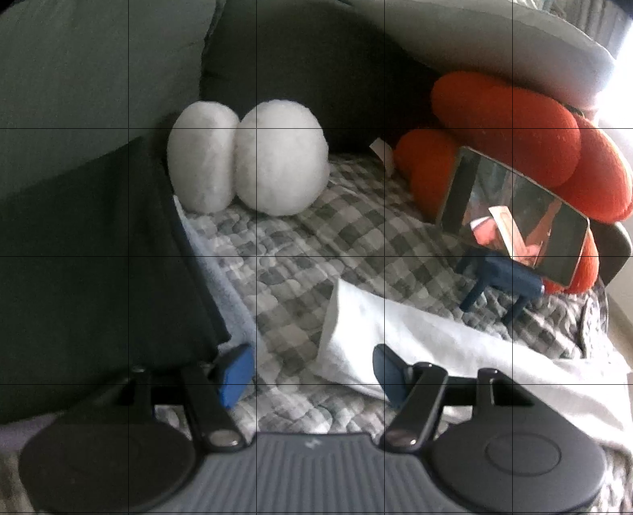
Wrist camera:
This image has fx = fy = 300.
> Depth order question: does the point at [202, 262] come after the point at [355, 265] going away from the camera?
nope
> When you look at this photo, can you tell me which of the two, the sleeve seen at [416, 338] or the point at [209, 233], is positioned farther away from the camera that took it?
the point at [209, 233]
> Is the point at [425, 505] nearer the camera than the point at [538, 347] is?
yep
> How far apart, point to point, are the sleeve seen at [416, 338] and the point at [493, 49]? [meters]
0.345 meters
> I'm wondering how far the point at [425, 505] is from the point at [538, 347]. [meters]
0.275 meters
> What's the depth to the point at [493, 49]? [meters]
0.250 meters
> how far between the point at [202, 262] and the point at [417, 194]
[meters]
0.291 meters
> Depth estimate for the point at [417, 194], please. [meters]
0.364 meters
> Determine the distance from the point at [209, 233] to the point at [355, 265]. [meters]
0.131 meters
